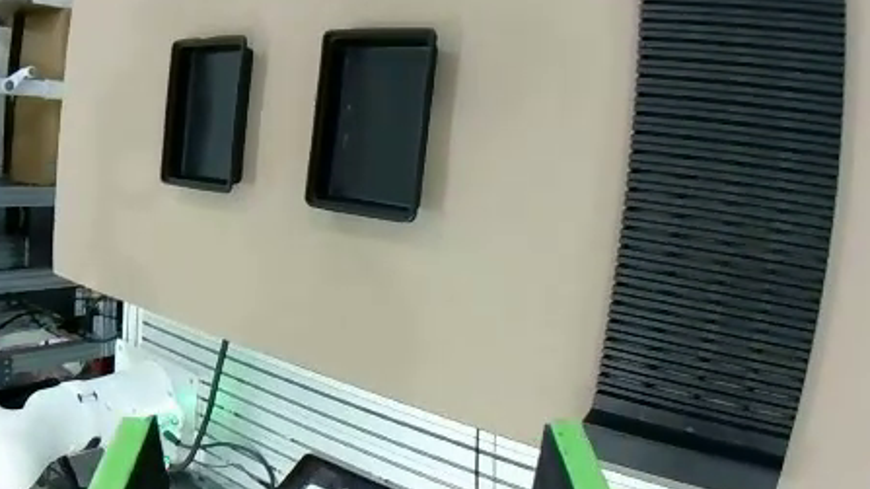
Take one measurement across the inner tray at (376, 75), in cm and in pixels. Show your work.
True size ≈ 19.0 cm
Opposite edges: (361, 215), (381, 29)
Apparent size = √((381 − 361)² + (215 − 29)²) = 187 px
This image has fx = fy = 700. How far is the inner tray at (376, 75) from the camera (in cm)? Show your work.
Distance from the camera = focal length × true size / apparent size = 700 × 19.0 / 187 = 71.1 cm
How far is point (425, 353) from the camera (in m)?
0.699
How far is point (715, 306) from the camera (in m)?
0.501
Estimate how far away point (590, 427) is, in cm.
54.7
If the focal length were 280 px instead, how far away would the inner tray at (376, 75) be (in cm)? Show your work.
Distance from the camera = focal length × true size / apparent size = 280 × 19.0 / 187 = 28.4 cm
